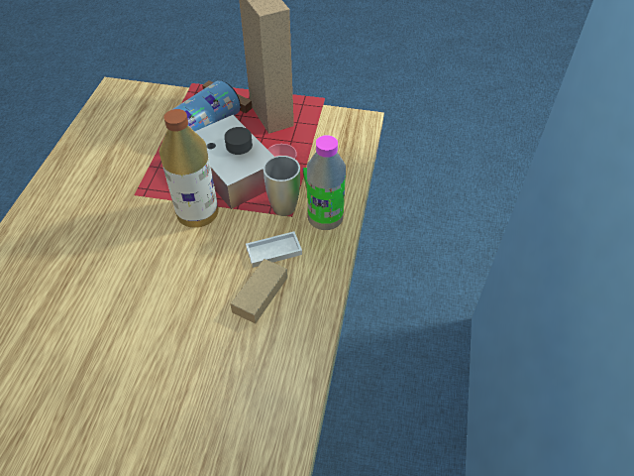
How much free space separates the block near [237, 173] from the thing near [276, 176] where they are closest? 20 mm
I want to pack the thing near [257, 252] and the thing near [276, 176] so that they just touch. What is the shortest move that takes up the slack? 39 mm
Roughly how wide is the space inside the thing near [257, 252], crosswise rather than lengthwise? 32 mm
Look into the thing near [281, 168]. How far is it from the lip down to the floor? 83 mm
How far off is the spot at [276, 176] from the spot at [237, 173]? 61 mm
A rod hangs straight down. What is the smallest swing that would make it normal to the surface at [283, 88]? 90 deg
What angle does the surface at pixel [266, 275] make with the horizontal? 0 deg
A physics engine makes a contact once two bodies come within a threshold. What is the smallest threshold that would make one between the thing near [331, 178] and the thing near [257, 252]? 33 mm
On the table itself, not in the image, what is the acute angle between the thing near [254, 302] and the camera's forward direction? 28 deg
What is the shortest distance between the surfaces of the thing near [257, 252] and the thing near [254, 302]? 6 mm
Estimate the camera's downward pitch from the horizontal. 51 deg
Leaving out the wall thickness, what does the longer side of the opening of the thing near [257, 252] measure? 69 mm
